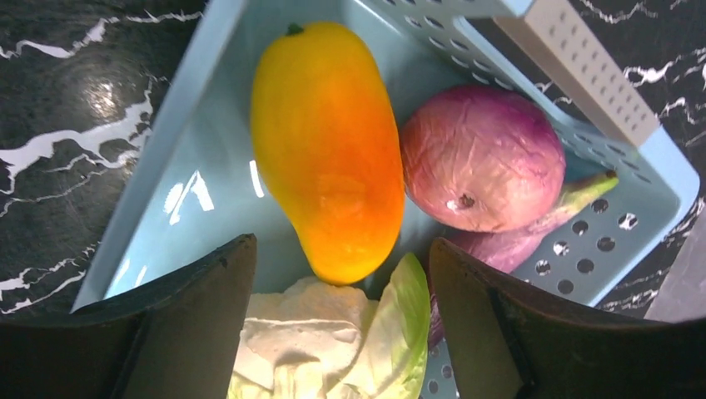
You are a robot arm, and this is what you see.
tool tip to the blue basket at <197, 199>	79 millimetres
